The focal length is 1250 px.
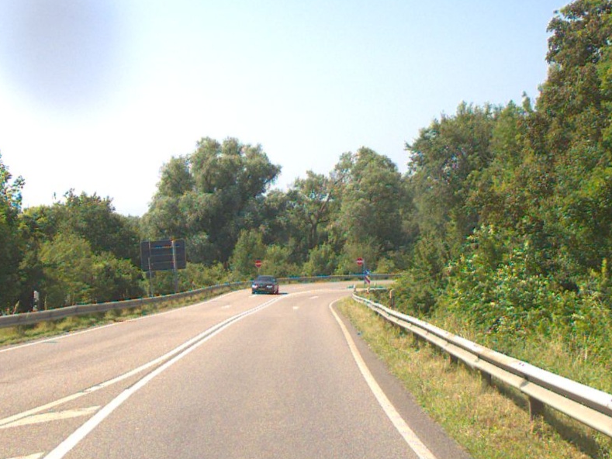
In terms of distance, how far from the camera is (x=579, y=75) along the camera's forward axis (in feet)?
153

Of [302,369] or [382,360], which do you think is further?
[382,360]

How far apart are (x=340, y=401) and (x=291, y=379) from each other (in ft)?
12.6

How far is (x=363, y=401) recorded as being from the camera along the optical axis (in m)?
16.7

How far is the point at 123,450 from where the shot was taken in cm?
1151

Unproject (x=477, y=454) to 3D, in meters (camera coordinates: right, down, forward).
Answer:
(1.55, 1.94, 11.28)

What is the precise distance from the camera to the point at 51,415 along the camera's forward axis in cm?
1449

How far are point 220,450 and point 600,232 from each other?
81.1 ft

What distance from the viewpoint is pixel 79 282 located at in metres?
68.9

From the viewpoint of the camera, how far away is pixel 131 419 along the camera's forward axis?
14199mm

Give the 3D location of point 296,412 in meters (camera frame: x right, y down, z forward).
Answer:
(-0.11, 2.12, 15.12)

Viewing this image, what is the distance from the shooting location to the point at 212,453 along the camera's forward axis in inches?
445

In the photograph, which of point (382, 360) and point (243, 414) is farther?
point (382, 360)

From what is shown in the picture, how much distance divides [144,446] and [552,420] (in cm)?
431

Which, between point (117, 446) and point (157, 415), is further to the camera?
point (157, 415)

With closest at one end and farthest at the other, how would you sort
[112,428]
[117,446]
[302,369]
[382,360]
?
[117,446] → [112,428] → [302,369] → [382,360]

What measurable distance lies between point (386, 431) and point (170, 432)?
2291 mm

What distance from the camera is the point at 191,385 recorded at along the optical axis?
62.4ft

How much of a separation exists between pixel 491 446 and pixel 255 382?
8316mm

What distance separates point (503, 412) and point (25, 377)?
29.8 feet

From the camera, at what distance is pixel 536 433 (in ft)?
42.5

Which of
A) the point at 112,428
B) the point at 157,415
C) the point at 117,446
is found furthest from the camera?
the point at 157,415

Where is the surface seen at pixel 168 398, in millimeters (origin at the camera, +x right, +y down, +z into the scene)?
(-1867, 2191, 16960)
